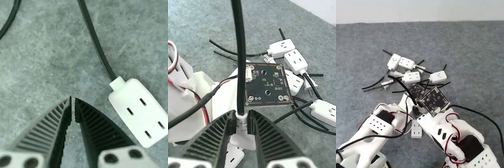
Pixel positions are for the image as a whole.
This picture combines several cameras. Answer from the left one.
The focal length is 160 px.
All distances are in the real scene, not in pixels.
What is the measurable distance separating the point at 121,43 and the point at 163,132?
8.2cm

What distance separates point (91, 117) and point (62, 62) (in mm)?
64

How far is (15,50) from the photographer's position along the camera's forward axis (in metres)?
0.150

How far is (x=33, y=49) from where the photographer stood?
5.83 inches

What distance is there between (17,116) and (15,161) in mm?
90

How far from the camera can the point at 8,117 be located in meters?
0.151

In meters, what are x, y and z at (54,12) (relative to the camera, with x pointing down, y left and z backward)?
(-0.065, 0.027, -0.146)

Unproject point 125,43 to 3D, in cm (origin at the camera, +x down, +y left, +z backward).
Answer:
(-3.6, -3.8, -14.2)

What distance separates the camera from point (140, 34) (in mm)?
140

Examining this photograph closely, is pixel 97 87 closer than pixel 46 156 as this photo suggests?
No

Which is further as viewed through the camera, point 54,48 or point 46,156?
point 54,48

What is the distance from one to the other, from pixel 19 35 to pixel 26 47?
0.042 ft

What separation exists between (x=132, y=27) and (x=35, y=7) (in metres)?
0.090

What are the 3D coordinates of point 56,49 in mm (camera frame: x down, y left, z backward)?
(-32, 25, -146)

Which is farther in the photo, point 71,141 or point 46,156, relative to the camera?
point 71,141

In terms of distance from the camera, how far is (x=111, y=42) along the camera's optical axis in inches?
5.61

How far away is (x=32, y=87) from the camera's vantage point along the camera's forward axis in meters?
0.149

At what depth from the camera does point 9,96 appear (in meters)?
0.151

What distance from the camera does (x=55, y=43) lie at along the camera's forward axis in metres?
0.146

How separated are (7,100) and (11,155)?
91 mm

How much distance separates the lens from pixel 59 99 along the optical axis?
0.147m
